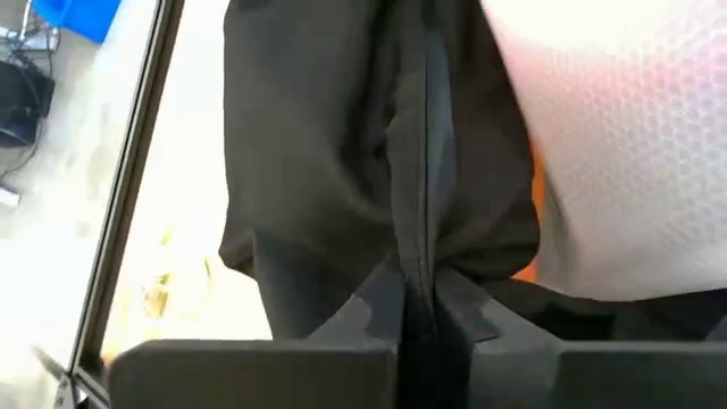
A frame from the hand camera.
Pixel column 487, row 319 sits 66mm from the camera.
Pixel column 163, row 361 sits 34mm from the camera.
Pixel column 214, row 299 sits 348mm from the camera.
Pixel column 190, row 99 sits 406mm from the camera.
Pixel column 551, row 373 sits 35mm from the camera.
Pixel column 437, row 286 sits 80mm from the camera.
